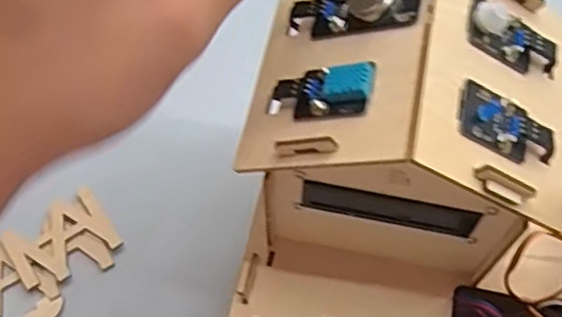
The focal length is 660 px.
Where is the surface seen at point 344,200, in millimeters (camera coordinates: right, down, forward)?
(26, 17, 272)

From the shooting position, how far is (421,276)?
32.1 cm

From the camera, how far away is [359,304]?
0.311 meters

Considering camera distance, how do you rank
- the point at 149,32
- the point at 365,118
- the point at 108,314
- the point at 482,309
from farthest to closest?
the point at 108,314 → the point at 482,309 → the point at 365,118 → the point at 149,32

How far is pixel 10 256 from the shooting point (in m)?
0.373

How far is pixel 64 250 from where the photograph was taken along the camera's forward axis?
37.6 centimetres

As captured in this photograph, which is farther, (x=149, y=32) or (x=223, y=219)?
(x=223, y=219)

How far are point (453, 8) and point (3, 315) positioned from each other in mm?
283

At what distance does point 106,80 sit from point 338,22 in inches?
4.23

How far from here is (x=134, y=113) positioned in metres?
0.209

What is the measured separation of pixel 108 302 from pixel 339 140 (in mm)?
197

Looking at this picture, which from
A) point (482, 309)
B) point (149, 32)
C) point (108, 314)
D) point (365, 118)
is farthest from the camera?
point (108, 314)

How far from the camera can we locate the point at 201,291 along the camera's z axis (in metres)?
0.365

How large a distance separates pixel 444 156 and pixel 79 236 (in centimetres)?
23.5

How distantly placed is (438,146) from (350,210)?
0.062 meters

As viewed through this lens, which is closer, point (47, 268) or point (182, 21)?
point (182, 21)

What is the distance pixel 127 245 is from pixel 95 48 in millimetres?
211

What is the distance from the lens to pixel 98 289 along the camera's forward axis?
37.0 centimetres

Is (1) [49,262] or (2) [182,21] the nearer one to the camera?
(2) [182,21]

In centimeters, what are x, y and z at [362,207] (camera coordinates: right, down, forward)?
(3.4, 2.1, 27.3)

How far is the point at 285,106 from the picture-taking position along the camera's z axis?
0.855ft

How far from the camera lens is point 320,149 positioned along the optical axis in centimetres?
23.9

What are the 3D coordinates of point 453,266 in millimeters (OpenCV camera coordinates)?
(82, 52, 314)
